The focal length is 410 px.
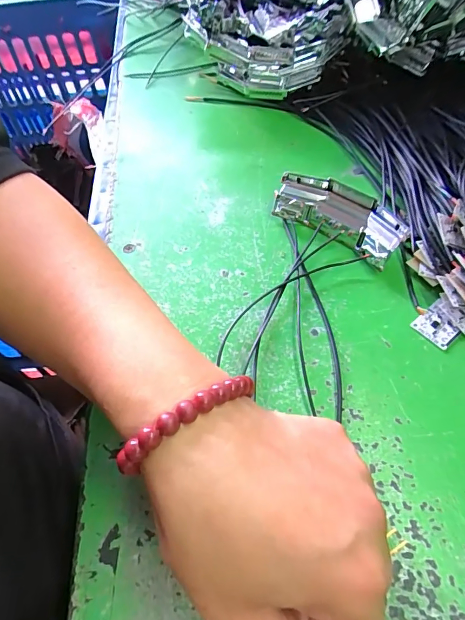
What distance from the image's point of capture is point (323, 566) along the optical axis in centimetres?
13.0

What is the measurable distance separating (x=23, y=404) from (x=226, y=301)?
17.7 centimetres

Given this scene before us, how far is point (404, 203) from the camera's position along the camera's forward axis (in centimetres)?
31.7

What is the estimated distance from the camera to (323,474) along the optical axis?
0.499 ft

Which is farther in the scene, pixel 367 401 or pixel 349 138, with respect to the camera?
pixel 349 138

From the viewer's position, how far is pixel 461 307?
0.255 meters

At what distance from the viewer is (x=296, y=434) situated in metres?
0.163

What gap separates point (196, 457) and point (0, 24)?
952mm

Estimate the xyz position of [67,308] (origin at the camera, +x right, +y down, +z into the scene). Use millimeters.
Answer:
(-71, -1, 174)

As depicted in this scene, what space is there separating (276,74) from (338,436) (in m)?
0.357

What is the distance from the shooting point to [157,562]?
193 mm

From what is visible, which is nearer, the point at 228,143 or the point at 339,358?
the point at 339,358

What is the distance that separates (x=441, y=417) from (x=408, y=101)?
29.8 cm

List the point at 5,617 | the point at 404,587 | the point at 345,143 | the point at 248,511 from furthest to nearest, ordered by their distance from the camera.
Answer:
the point at 345,143, the point at 5,617, the point at 404,587, the point at 248,511

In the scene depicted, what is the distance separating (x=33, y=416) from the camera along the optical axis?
0.992ft

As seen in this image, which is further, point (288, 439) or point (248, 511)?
point (288, 439)

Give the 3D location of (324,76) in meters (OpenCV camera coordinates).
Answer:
(0.087, -0.221, 0.384)

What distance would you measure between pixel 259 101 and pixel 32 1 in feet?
1.953

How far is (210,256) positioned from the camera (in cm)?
30.2

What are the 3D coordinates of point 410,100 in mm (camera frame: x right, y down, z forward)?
(164, -194, 375)

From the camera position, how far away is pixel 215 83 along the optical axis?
0.427 metres

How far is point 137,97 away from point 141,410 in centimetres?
39.9

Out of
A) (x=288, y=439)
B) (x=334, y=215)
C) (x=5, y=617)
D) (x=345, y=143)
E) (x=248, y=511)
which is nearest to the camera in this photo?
(x=248, y=511)
